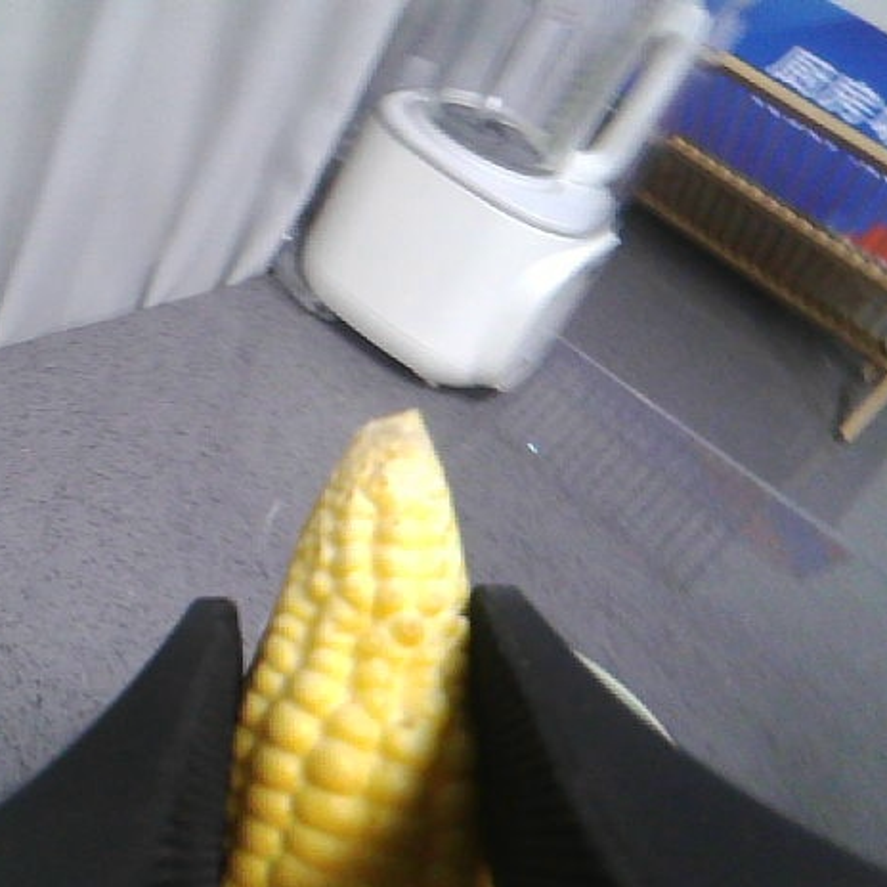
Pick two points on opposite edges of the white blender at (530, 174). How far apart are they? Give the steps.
Physical span: about 20.8 cm
Edge pixels: (385, 95), (615, 220)
Span in pixels = sqrt((615 - 385)^2 + (220 - 95)^2) = 262 px
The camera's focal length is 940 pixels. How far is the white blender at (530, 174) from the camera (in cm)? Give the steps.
Distance from the camera = focal length * physical span / span in pixels = 940 * 20.8 / 262 = 74.6 cm
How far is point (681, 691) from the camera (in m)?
0.674
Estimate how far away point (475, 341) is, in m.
0.769
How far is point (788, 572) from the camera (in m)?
0.868
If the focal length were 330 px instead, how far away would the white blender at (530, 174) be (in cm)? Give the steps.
Distance from the camera = focal length * physical span / span in pixels = 330 * 20.8 / 262 = 26.2 cm
